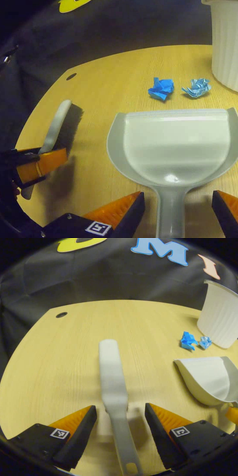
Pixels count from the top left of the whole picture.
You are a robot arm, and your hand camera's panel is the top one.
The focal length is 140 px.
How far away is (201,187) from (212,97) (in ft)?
0.662

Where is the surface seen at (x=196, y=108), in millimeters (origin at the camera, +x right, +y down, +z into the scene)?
(144, -26, 232)

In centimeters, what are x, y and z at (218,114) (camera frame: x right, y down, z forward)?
(16.0, -1.3, 18.5)

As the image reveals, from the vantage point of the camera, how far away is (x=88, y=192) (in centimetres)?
22.0

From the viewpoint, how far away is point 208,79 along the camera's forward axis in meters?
0.270

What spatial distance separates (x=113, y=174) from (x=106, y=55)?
559mm

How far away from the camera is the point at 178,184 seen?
0.518 feet

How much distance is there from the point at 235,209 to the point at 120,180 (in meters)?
0.175

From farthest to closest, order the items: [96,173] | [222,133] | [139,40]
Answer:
1. [139,40]
2. [96,173]
3. [222,133]

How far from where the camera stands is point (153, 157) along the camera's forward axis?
0.204 m

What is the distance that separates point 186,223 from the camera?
0.398 ft

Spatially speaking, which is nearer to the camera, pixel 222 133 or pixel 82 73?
pixel 222 133

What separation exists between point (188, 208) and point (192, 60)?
1.377 feet

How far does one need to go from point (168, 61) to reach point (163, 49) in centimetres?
12.5

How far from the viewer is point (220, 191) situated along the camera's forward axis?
99 millimetres

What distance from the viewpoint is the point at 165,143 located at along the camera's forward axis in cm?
20.7

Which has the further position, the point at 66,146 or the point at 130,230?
the point at 66,146

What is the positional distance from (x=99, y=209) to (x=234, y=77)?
321 mm

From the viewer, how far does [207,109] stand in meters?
0.196

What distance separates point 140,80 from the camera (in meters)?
0.350

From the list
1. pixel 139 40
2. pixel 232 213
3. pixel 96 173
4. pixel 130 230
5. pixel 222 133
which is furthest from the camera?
pixel 139 40

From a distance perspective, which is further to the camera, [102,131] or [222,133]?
[102,131]

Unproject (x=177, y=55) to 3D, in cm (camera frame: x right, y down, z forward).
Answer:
(16.5, -24.8, 38.9)
